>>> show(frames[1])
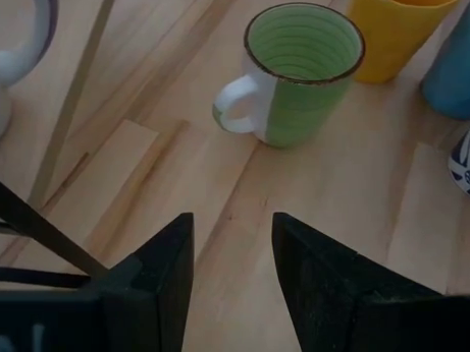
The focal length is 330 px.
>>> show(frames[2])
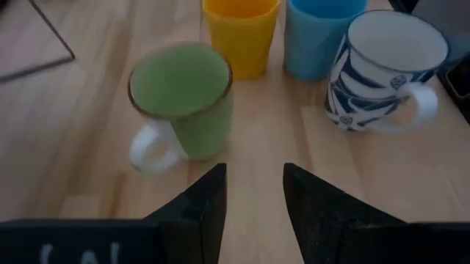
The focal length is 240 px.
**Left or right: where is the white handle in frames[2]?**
right

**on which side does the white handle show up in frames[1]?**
left

